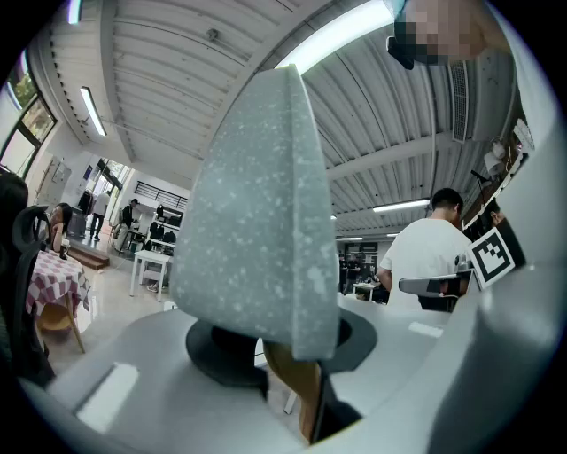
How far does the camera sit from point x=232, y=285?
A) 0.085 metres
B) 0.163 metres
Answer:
A
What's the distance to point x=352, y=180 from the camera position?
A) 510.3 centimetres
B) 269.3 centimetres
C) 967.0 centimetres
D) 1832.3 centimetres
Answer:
B
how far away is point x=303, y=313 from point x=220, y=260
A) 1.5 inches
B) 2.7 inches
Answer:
B
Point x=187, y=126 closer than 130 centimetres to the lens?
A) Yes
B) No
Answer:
B
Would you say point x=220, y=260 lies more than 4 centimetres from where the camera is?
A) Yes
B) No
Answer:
A
